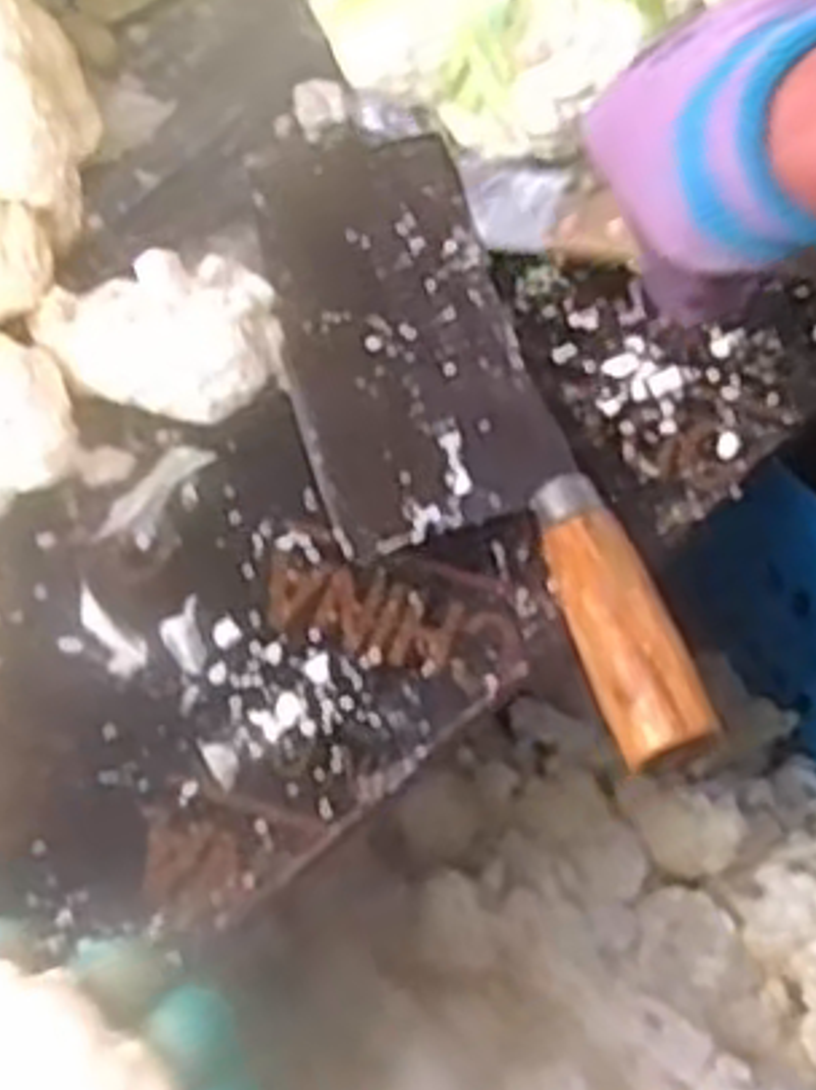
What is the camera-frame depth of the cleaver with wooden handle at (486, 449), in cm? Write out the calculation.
Opposite edges: (332, 138), (631, 768)
True size across the view: about 24.3 cm
Apparent size = sqrt((631 - 332)^2 + (768 - 138)^2) = 697 px
Focal length: about 1630 px
Distance = focal length * true size / apparent size = 1630 * 24.3 / 697 = 56.8 cm
